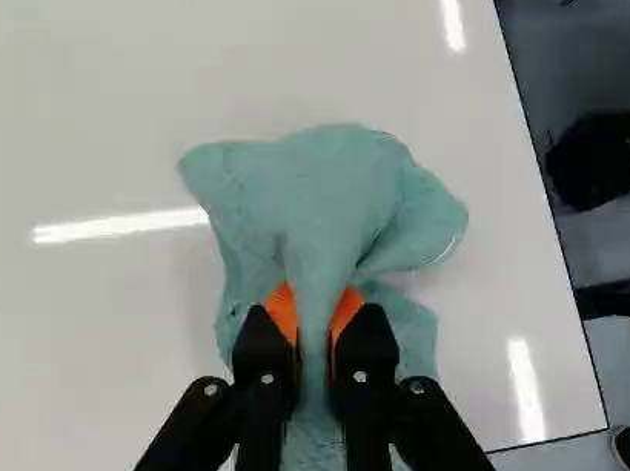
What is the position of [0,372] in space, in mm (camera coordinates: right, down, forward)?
(-239, 104, 272)

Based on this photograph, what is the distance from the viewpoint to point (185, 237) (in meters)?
0.283

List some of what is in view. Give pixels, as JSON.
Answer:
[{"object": "towel", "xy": [326, 192]}]

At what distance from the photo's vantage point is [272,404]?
0.117 m

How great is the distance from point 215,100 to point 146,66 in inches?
2.62

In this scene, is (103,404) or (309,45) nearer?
(103,404)

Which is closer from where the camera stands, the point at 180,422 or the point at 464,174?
the point at 180,422

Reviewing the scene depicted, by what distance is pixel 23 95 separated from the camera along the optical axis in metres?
0.297

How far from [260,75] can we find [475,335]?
0.265 m

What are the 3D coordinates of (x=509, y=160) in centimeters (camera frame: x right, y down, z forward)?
(15.4, -6.0, 29.1)

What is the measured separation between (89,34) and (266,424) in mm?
347

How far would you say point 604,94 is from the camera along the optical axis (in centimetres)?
112.4

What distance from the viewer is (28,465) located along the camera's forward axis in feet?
0.866

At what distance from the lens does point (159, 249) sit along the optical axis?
282 millimetres

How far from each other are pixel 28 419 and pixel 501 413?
35.0 centimetres

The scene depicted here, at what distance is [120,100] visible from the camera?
0.973ft

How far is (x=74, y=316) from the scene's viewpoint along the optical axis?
0.276 metres
